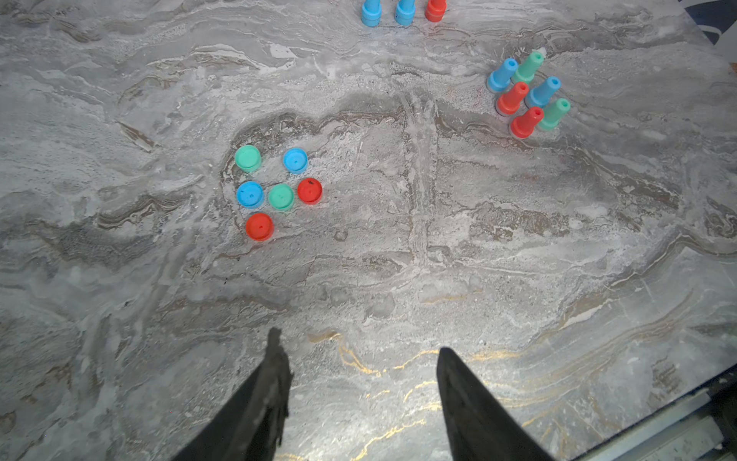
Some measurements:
between the green cap seen at 247,154 and the red round cap seen at 259,224, the one farther from the fingertips is the green cap.
The correct sideways move for the gripper to line up with the blue cap seen at 249,194 is to the left.
